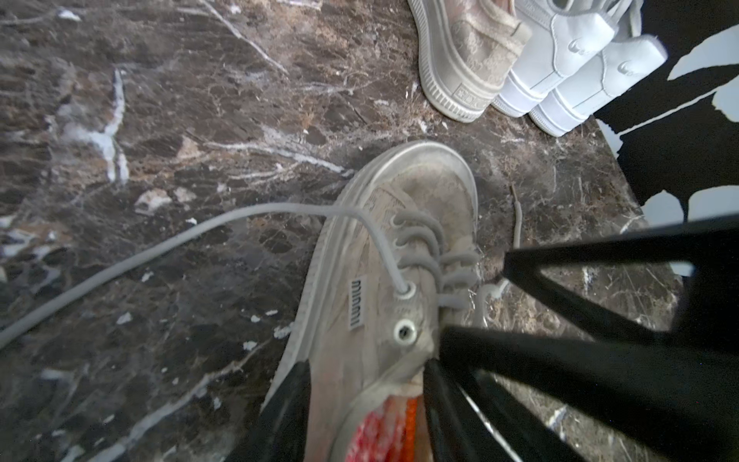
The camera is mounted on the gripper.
What two moves in the plane normal to the approach direction would put the TCP in line with the shoe at (x=473, y=37)?
Right by 9.8 centimetres, then up by 12.2 centimetres

Along the gripper's forward direction, how far do the fingertips have left to the shoe at (x=473, y=37)?
21.2 centimetres

